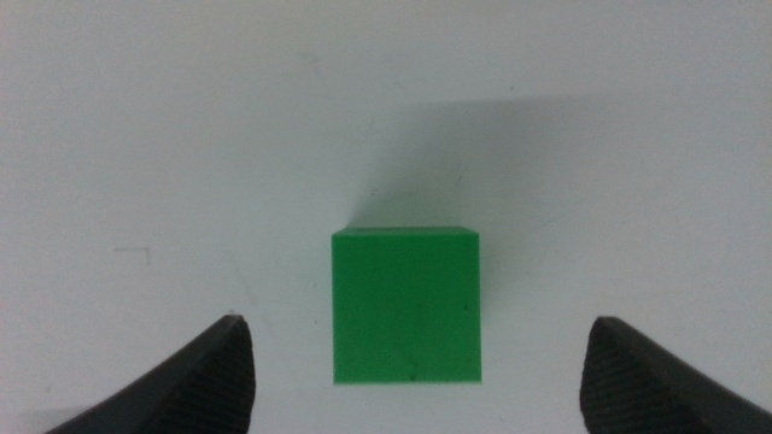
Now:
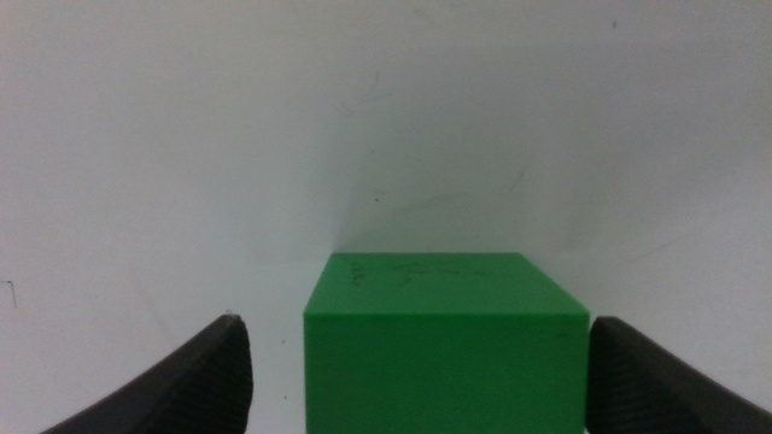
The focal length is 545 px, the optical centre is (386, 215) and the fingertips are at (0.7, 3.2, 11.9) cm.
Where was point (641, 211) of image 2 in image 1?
[536, 199]
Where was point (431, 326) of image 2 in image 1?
[398, 247]
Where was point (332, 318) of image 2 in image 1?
[346, 238]
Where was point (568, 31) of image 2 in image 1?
[485, 93]
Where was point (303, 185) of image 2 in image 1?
[328, 185]
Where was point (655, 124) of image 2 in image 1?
[541, 147]
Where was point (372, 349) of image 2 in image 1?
[367, 259]
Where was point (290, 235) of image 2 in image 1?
[319, 217]
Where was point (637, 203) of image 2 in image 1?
[533, 194]
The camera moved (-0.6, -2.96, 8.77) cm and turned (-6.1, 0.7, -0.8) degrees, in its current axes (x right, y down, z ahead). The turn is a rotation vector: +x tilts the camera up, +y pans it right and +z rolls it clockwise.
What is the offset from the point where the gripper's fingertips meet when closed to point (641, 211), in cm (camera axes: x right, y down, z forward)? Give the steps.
Match in image 1: (536, 199)
Lens distortion: small
Without the rotation = (536, 199) rotated by (6.1, -0.7, 0.8) degrees = (531, 143)
Shift in x = 531 - 641 = -110 px
Pixels from centre = 531 - 386 = 145 px
Depth = (focal length × move right - pixels from centre × move ahead) / shift = (545 × (-0.6) - 145 × 8.77) / (-110) = (-327 - 1271.65) / (-110) = -1598.65 / (-110) = 14.5 cm
Right of the camera = (x - centre x) × depth / focal length = (641 - 386) × 14.5 / 545 = 6.8 cm
Down from the camera = (y - centre y) × depth / focal length = (211 - 215) × 14.5 / 545 = -0.1 cm
From the fingertips = (right, down, depth) - fingertips = (6.8, -0.1, 14.5) - (0.7, 3.2, 11.9) = (6.1, -3.3, 2.6) cm
Between the fingers? no
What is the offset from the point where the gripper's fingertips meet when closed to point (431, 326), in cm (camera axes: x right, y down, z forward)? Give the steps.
Match in image 1: (398, 247)
Lens distortion: small
Without the rotation = (398, 247) rotated by (6.1, -0.7, 0.8) degrees = (391, 189)
Shift in y = 189 - 326 = -137 px
Pixels from centre = 189 - 215 = -26 px
Depth = (focal length × move down - pixels from centre × move ahead) / shift = (545 × (-2.96) - (-26) × 8.77) / (-137) = (-1613.2 - (-228.02)) / (-137) = -1385.18 / (-137) = 10.1 cm
Right of the camera = (x - centre x) × depth / focal length = (431 - 386) × 10.1 / 545 = 0.8 cm
Down from the camera = (y - centre y) × depth / focal length = (326 - 215) × 10.1 / 545 = 2.1 cm
From the fingertips = (right, down, depth) - fingertips = (0.8, 2.1, 10.1) - (0.7, 3.2, 11.9) = (0.1, -1.1, -1.8) cm
Between the fingers? maybe
